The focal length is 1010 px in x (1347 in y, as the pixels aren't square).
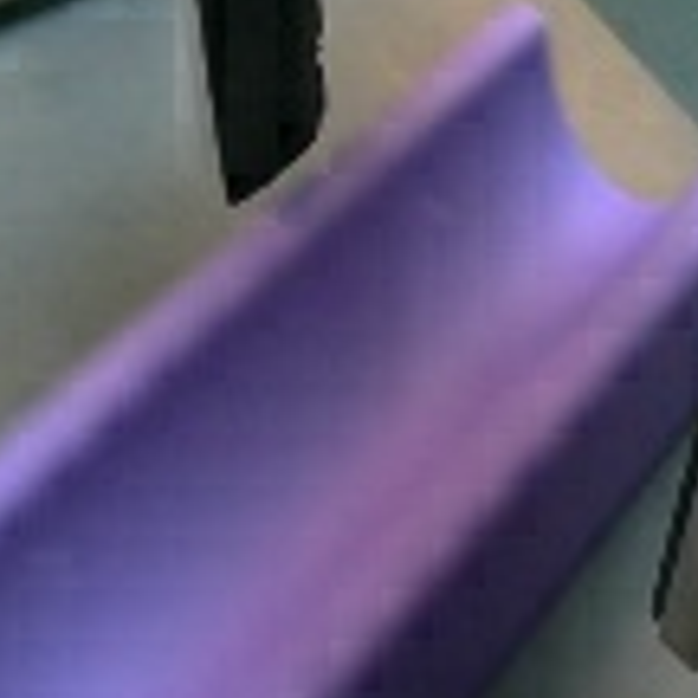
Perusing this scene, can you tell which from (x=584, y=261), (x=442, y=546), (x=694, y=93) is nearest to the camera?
(x=442, y=546)

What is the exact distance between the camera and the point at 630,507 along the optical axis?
0.164 metres

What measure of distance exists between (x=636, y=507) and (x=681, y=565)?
0.046 meters

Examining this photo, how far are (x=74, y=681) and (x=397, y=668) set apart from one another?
0.045 m

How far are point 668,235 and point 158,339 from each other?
0.079m

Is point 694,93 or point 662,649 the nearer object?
point 662,649

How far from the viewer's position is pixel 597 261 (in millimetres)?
175

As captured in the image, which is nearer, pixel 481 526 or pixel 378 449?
pixel 481 526

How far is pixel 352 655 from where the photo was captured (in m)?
0.122

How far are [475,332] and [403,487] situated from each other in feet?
0.089

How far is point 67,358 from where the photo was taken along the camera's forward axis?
0.663 ft

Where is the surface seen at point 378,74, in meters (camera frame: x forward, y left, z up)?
(0.245, -0.007, 0.048)

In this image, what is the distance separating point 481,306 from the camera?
0.172 meters

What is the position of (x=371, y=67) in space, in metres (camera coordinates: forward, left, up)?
(0.246, -0.006, 0.049)

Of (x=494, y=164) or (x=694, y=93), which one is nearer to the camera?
(x=494, y=164)

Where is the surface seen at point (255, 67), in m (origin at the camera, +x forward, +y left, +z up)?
(0.162, 0.014, 0.032)

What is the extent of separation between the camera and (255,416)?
15.3cm

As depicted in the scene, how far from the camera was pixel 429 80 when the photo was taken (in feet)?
0.598

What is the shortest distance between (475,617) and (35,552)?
0.199 feet

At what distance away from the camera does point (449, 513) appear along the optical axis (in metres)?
0.131

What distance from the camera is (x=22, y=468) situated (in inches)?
5.52

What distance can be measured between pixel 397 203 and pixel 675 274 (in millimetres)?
46

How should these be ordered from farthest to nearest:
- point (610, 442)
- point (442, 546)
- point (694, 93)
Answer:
point (694, 93)
point (610, 442)
point (442, 546)
